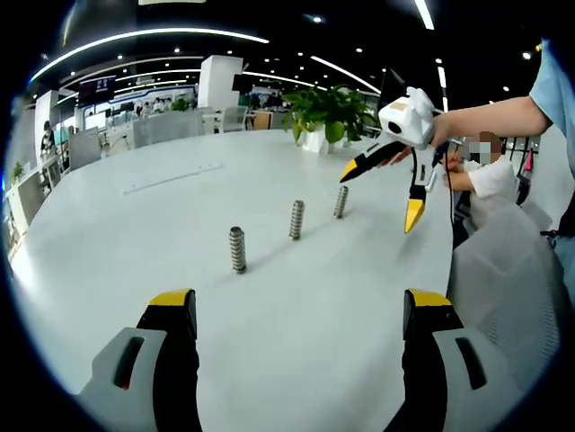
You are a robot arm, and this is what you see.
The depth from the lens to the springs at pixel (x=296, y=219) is 25.1 cm.
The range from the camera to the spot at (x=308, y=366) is 11.9 cm.
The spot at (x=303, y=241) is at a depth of 26.6 cm.
